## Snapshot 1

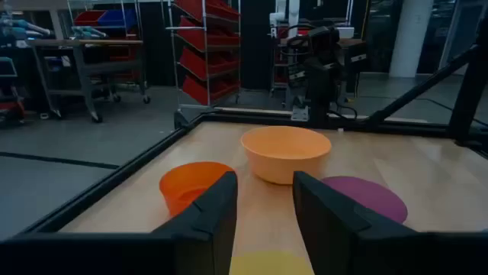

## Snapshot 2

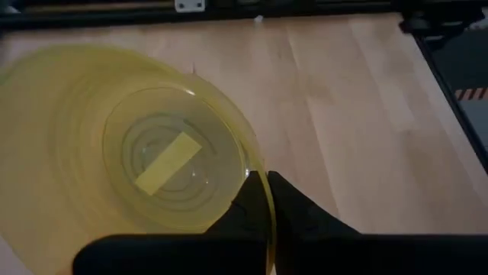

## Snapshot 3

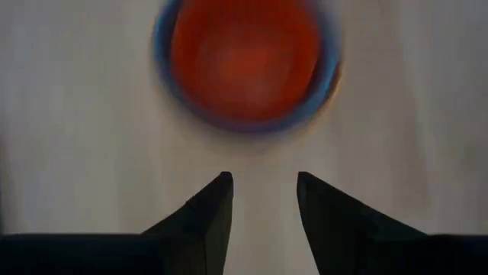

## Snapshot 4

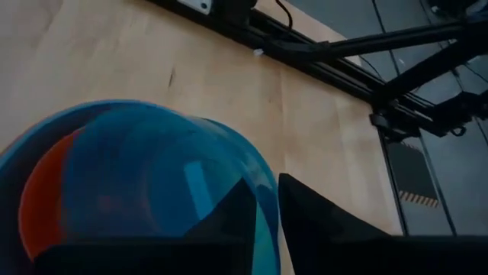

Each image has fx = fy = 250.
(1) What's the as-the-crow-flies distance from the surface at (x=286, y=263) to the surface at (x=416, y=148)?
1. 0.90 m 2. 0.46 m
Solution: 2
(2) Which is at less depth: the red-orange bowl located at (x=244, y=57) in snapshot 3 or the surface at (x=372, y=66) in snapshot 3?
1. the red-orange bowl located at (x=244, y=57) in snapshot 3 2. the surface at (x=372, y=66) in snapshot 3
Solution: 1
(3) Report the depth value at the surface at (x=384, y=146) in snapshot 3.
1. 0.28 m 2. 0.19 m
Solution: 1
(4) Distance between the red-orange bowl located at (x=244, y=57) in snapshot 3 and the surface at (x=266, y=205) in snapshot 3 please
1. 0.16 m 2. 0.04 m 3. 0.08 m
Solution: 1
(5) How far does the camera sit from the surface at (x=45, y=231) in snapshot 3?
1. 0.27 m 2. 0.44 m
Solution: 1
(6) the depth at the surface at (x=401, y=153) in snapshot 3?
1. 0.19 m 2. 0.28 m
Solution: 2
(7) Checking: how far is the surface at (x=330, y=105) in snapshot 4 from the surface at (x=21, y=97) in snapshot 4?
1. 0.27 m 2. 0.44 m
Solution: 2
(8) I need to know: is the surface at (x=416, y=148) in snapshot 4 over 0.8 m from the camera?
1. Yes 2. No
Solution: 2
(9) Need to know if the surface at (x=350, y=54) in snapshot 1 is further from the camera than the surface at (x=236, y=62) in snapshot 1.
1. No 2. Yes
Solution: 1
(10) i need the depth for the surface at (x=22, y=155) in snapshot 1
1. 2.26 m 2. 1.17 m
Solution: 1
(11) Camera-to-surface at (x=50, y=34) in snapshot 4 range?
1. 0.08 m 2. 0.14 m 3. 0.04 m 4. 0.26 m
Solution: 4
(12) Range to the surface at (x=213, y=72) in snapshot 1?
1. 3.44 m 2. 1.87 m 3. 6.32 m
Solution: 1
